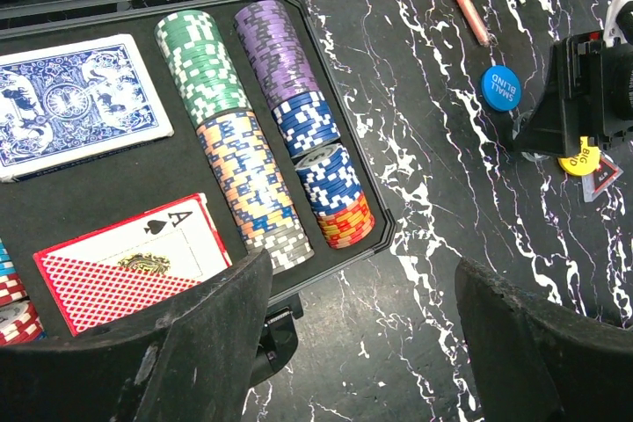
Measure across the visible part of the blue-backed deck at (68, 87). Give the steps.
Real span: about 6.5 cm
Edge pixels: (57, 47), (87, 156)
Span in the image = sqrt((87 - 57)^2 + (156 - 47)^2) = 113 px
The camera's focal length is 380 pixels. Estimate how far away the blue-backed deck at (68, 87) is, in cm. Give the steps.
Depth = focal length * real span / span in the image = 380 * 6.5 / 113 = 21.9 cm
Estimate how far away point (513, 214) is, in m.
0.405
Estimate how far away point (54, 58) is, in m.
0.215
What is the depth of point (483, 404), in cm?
11.1
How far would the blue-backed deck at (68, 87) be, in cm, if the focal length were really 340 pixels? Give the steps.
Depth = focal length * real span / span in the image = 340 * 6.5 / 113 = 19.6 cm
